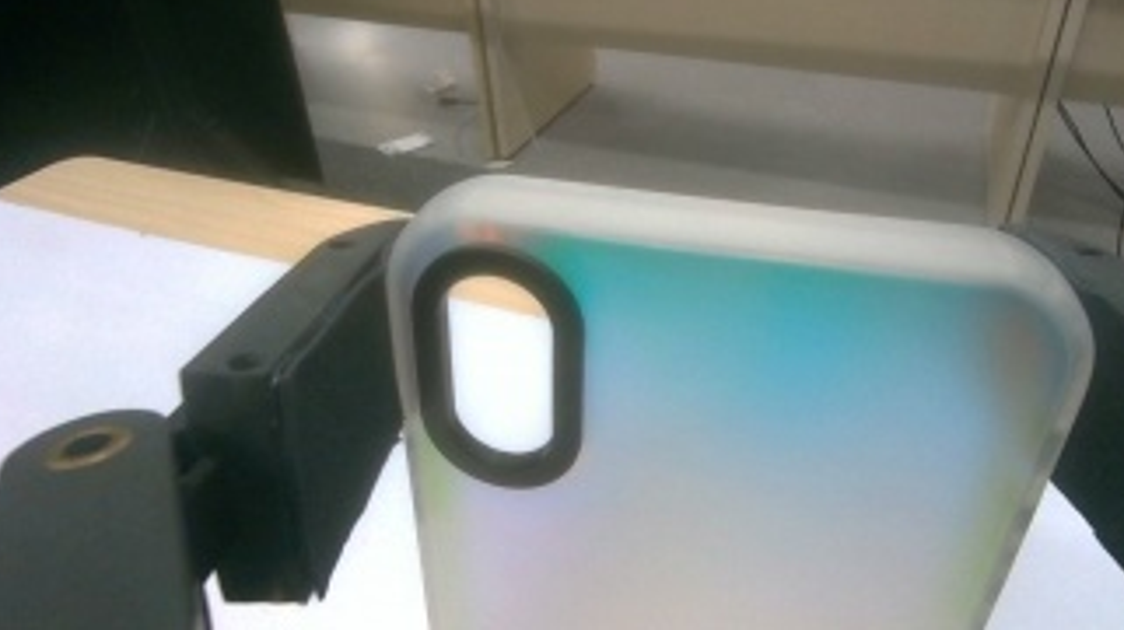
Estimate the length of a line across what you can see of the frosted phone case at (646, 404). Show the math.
True span ≈ 7.0 cm
Edges: (407, 404), (1076, 404)
Apparent span = 1076 − 407 = 669 px
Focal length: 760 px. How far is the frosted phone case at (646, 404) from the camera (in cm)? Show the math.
Distance from the camera = focal length × true span / apparent span = 760 × 7.0 / 669 = 8.0 cm
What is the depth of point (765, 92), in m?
2.316
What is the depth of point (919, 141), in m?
2.040
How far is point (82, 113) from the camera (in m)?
1.359
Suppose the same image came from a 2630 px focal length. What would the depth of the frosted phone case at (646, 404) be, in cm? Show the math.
Distance from the camera = focal length × true span / apparent span = 2630 × 7.0 / 669 = 27.5 cm
